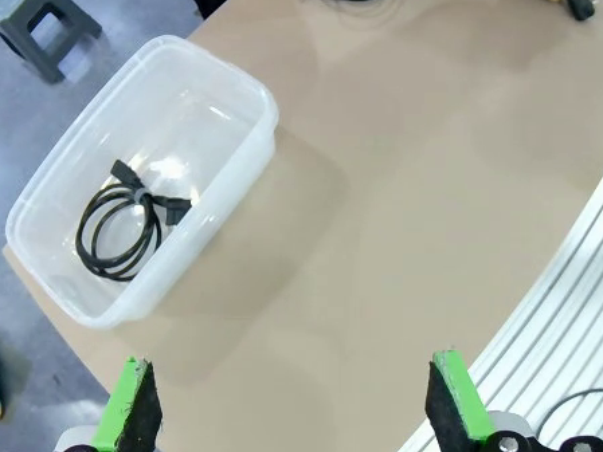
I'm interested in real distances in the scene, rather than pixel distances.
I'm wondering how far the point at (83, 212) is from the point at (535, 30). Reply in plain English.
Roughly 696 millimeters.
camera distance: the point at (63, 130) less than the point at (469, 295)? Answer yes or no.
no
Is it the case that the point at (207, 433) lies farther from the camera than the point at (535, 30)? Answer yes or no.
no
depth from camera for the point at (365, 116)
Reply in plain English.
It's about 620 millimeters away.
what depth is the point at (515, 196) at
Reply in plain English.
About 562 millimeters.
